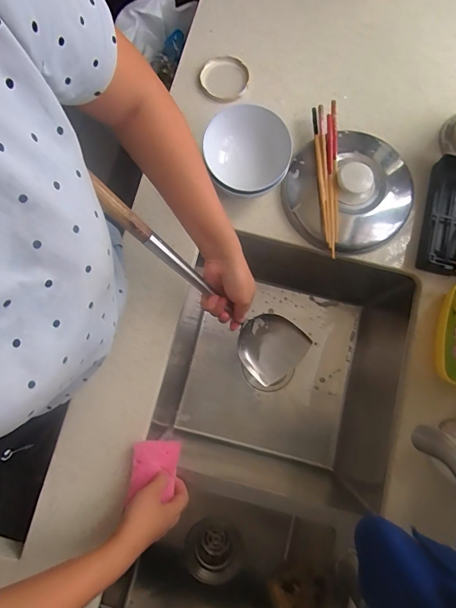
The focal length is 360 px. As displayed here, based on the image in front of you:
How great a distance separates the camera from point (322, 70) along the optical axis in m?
0.644

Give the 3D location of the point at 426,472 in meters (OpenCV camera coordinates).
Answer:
(0.273, 0.232, 0.498)

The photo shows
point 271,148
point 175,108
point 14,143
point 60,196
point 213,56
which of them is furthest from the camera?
point 213,56

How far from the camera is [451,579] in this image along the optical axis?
26.9 centimetres

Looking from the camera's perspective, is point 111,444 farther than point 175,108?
Yes

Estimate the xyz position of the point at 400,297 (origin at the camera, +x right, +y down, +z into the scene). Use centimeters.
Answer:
(32.8, -1.3, 68.7)

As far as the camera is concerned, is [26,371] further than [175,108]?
No

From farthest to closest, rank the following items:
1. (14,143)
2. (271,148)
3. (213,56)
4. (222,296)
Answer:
1. (213,56)
2. (271,148)
3. (222,296)
4. (14,143)

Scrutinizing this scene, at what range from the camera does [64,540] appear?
1.632 feet

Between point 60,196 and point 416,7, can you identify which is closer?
point 60,196

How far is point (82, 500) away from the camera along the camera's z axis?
0.510 meters

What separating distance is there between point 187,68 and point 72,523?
75.3 centimetres

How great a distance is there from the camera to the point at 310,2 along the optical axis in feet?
2.154

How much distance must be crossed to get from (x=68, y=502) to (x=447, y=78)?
0.929 metres

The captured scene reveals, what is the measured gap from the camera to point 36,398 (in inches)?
10.05

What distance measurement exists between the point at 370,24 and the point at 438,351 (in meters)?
0.587

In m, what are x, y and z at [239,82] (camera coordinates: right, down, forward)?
(0.021, -0.385, 0.628)

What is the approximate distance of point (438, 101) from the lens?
63.4 centimetres

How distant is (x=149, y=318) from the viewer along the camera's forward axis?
0.559m

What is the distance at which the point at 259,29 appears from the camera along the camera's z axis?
64.9cm

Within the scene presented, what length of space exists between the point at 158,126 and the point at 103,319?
0.676ft

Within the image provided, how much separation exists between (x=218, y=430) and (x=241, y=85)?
644 millimetres

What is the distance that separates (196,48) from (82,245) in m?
0.571
